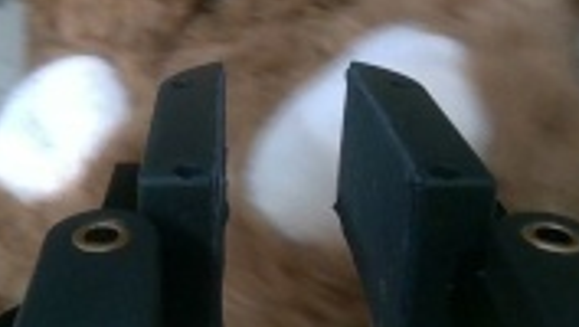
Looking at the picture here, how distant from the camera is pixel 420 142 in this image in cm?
8.5

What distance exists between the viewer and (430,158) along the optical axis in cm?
8.1

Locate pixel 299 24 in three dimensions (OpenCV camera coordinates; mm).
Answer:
(2, -37, 187)

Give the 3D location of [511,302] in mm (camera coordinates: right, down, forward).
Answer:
(21, 13, 71)

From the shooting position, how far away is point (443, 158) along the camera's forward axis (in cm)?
8.2

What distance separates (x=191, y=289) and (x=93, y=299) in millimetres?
19

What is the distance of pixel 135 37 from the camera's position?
18.6 centimetres

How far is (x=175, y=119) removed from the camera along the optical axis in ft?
0.296

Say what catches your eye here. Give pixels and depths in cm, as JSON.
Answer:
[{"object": "teddy bear", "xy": [309, 14], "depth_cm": 19.0}]

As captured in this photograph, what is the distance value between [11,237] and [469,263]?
0.123m

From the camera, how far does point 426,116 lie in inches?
3.61

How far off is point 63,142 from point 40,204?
0.016 meters

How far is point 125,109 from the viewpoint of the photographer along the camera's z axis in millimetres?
177

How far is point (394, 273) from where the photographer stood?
8.4 cm
